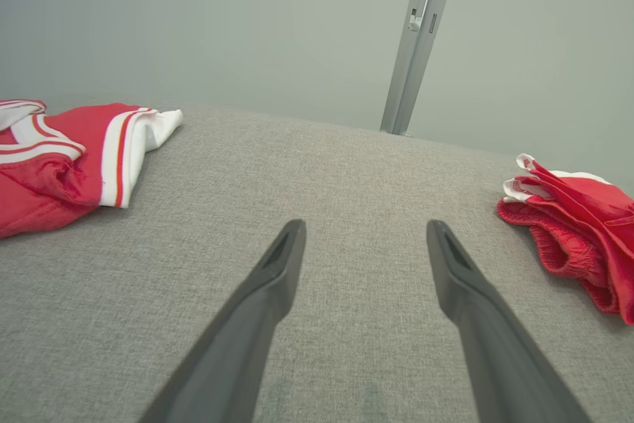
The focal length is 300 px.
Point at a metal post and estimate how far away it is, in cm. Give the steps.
Pixel: (409, 68)
Edge pixels: (395, 61), (425, 68)
Apparent size = √((425 - 395)² + (68 - 61)²) = 31 px
Physical size ≈ 7.0 cm
Depth = focal length · physical size / apparent size = 300 · 7.0 / 31 = 67.7 cm
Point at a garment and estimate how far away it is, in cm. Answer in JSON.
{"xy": [610, 247], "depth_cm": 21.3}
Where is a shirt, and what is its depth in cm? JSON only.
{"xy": [36, 161], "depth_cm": 19.2}
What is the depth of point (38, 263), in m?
0.17
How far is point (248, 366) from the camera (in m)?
0.06
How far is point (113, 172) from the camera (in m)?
0.22
